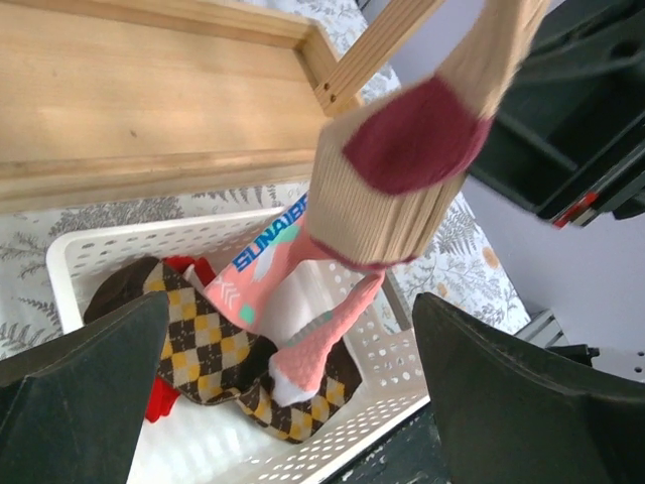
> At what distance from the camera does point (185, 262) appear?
37.1 cm
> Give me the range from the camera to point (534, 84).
16.1 cm
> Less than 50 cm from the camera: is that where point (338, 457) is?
yes
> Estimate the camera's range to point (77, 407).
8.5 cm
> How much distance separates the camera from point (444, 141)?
12.7 cm
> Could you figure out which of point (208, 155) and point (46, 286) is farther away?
point (208, 155)
